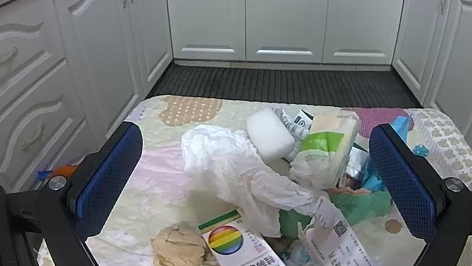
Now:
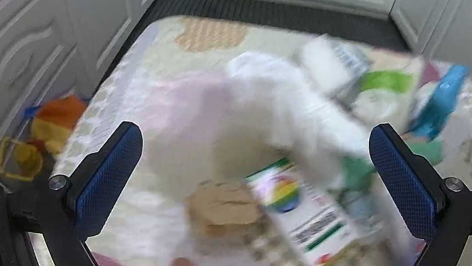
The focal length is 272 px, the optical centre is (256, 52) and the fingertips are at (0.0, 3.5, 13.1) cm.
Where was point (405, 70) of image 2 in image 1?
[338, 130]
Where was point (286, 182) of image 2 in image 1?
[231, 230]
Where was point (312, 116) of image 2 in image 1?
[247, 175]
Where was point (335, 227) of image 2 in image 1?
out of view
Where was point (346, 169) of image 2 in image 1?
[279, 220]
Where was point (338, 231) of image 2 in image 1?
out of view
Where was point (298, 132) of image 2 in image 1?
[237, 189]
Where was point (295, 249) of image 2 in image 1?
out of view
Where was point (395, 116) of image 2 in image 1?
[327, 173]
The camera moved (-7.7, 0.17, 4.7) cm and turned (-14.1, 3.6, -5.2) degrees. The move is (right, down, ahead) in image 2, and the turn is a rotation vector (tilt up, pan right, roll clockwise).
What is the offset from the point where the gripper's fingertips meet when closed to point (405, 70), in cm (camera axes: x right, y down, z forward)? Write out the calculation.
In image 1: (338, 130)
Lens distortion: too large to triangulate
Depth by eye ≈ 22.4 cm
Right of the camera ≈ 13.8 cm
Down from the camera ≈ 1.7 cm
From the fingertips = (right, down, depth) - fingertips = (13.8, 1.7, 22.4) - (0.0, 3.5, 13.1) = (13.8, -1.8, 9.3) cm
Between the fingers? no
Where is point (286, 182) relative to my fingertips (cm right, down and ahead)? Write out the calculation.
In image 1: (231, 230)
Lens distortion: too large to triangulate
Depth by eye ≈ 20.8 cm
Right of the camera ≈ 2.6 cm
Down from the camera ≈ 10.9 cm
From the fingertips = (right, down, depth) - fingertips = (2.6, 10.9, 20.8) - (0.0, 3.5, 13.1) = (2.6, 7.4, 7.7) cm
Between the fingers? no
